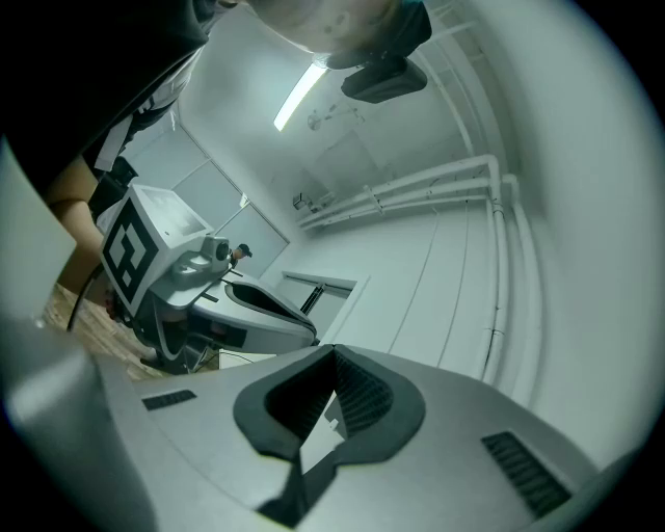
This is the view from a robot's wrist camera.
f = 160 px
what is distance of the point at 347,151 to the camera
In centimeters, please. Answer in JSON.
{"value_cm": 220.8}
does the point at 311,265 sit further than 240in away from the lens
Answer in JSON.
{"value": false}
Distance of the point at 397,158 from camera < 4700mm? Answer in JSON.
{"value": true}
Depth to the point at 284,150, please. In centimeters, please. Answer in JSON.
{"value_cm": 277.3}
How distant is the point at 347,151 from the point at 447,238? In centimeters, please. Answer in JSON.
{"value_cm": 211.3}
